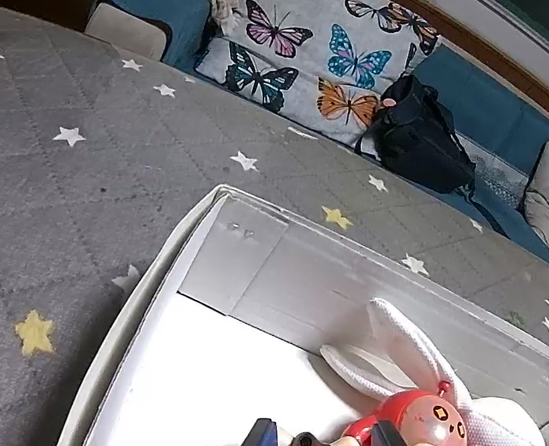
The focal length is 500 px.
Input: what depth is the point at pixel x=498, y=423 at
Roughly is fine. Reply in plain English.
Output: The point at pixel x=498, y=423 is at a depth of 21 cm.
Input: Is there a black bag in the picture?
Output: Yes, there is a black bag in front of the pillow.
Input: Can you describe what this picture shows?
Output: An open white box holding a red round-headed toy and something soft and white sits on a grey star-patterned cloth, with a butterfly-print pillow and a black bag behind it.
